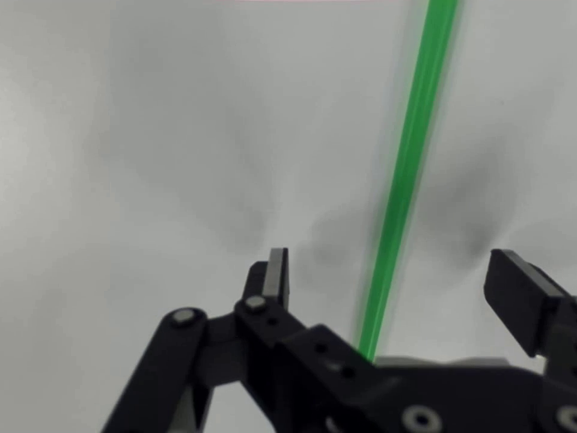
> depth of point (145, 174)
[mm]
165 mm
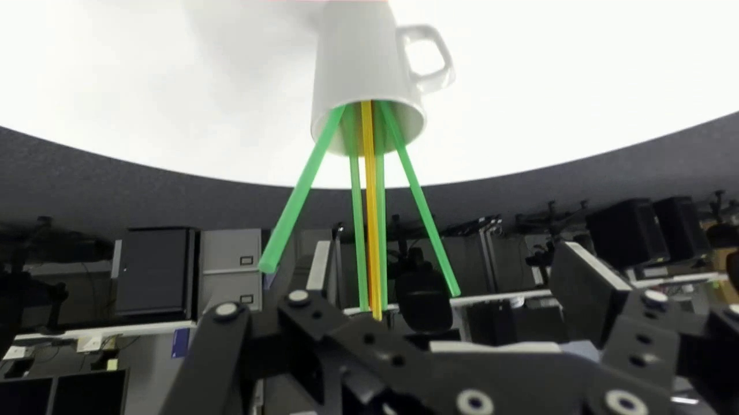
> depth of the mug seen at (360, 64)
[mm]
277 mm
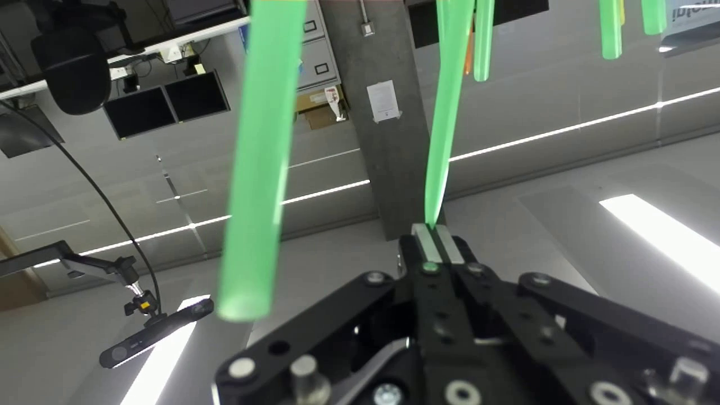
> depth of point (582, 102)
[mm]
3489 mm
